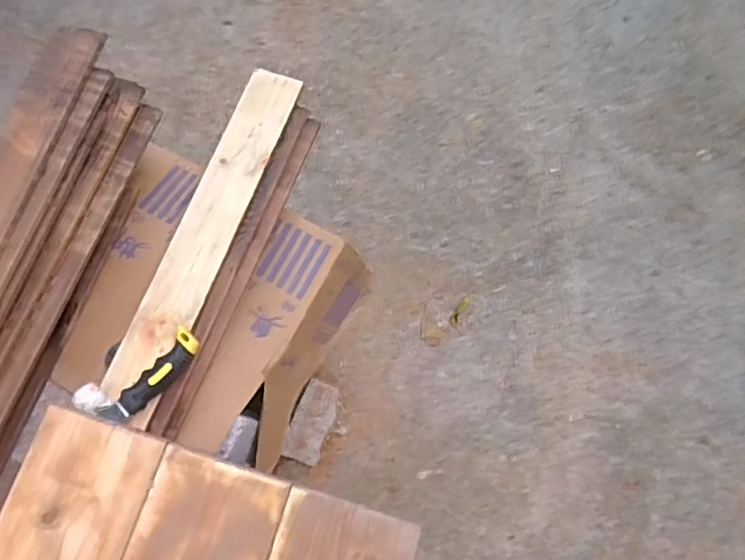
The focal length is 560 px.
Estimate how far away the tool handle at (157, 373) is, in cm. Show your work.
Opposite edges: (95, 412), (191, 332)
Physical size ≈ 15.9 cm
Size in the image = √((191 - 95)² + (412 - 332)²) = 125 px
Depth = focal length × physical size / size in the image = 560 × 15.9 / 125 = 71.2 cm
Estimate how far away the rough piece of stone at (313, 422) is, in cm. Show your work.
Opposite edges: (328, 384), (295, 461)
Physical size ≈ 18.3 cm
Size in the image = √((328 - 295)² + (461 - 384)²) = 84 px
Depth = focal length × physical size / size in the image = 560 × 18.3 / 84 = 122.0 cm
